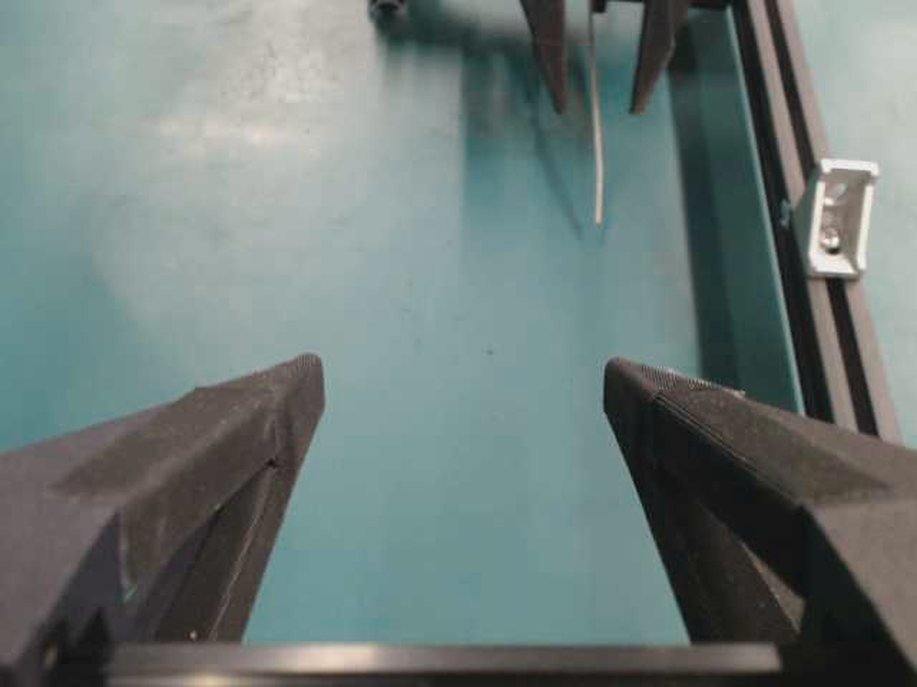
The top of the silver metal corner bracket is 6.5 cm above the work surface.
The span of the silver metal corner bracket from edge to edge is 2.3 cm.
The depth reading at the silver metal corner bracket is 30.6 cm.
